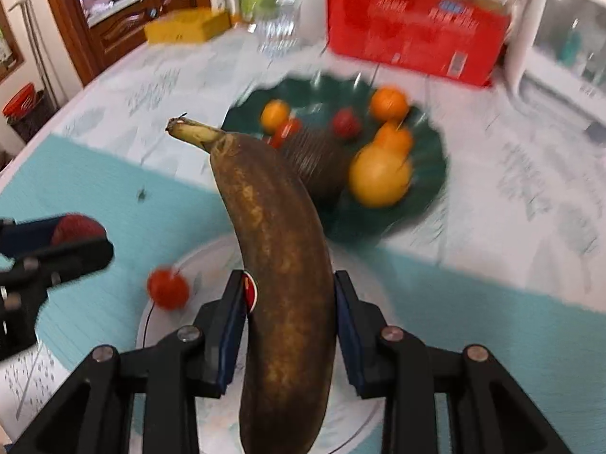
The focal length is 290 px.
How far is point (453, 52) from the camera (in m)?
0.353
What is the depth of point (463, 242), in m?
0.236
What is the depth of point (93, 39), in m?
0.955
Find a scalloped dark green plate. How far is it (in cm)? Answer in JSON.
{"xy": [315, 98], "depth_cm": 35.2}
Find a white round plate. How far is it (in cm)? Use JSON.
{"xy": [353, 417], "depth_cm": 16.0}
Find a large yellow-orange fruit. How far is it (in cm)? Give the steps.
Pixel: (379, 173)
Opposite edges: (368, 207), (389, 150)
Size in the image = sqrt((389 - 368)^2 + (207 - 150)^2) = 61 px
True size ≈ 5.1 cm
Distance = focal length * true size / size in the image = 290 * 5.1 / 61 = 24.2 cm
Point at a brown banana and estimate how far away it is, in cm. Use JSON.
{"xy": [278, 230], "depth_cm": 10.5}
